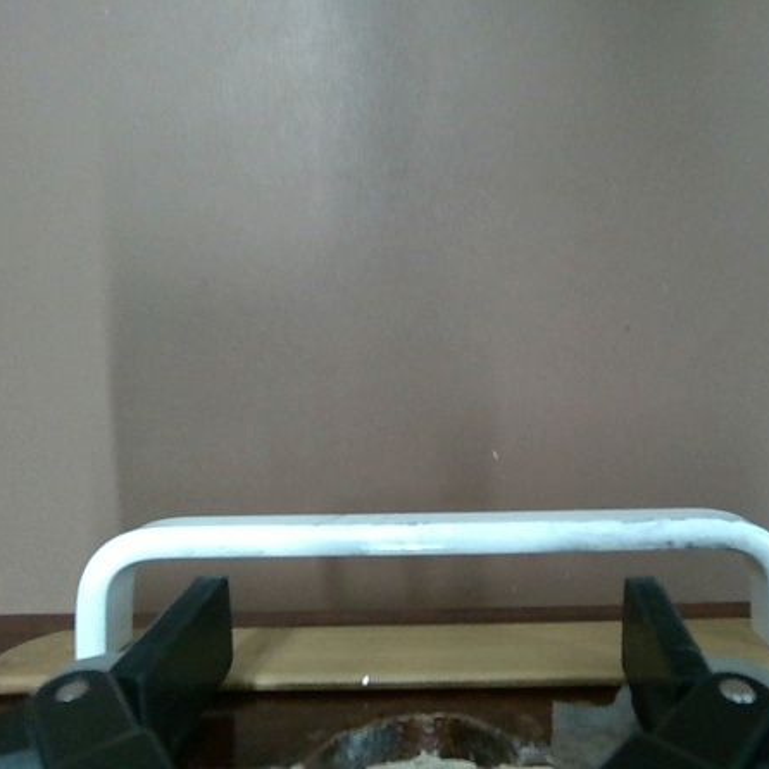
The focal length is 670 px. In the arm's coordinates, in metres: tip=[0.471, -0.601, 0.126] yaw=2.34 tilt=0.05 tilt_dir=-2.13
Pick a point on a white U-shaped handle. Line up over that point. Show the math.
White U-shaped handle: pixel (535, 531)
Where the gripper would land: (427, 615)
Error right in the image ≈ 0.026 m
Error up in the image ≈ 0.025 m
Image right, in the arm's axes = (cos(yaw), sin(yaw)) = (cos(2.34), sin(2.34)) = (-0.696, 0.718)
Image up, in the arm's axes = (-sin(yaw), cos(yaw)) = (-0.718, -0.696)
Move = error right · image right + error up · image up = 0.026 · (-0.696, 0.718) + 0.025 · (-0.718, -0.696) = (-0.036, 0.001) m
Target = tip + move = (0.471, -0.601) + (-0.036, 0.001) = (0.435, -0.600) m
Distance to move = √((-0.036)² + 0.001²) = 0.036 m
Lined up already (within 0.02 m)? 0.036 ≥ 0.02, so no
